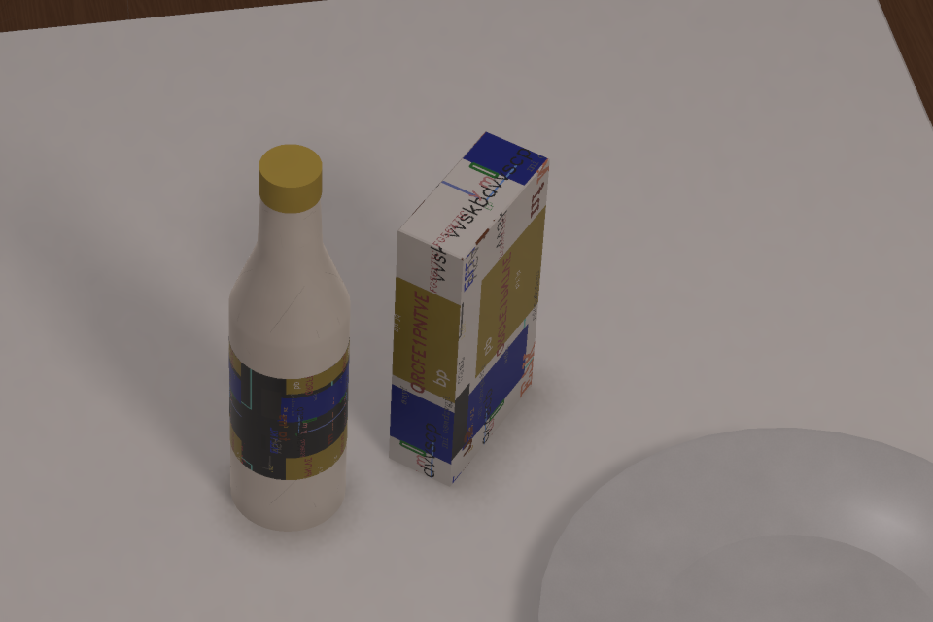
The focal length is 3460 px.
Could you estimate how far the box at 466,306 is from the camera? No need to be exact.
About 1.7 m from the camera.

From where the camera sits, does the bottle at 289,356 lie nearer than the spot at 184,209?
yes

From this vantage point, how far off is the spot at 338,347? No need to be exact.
About 1.7 m from the camera.

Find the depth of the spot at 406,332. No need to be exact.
The depth is 1.7 m.

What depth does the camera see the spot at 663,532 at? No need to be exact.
Maybe 1.8 m.

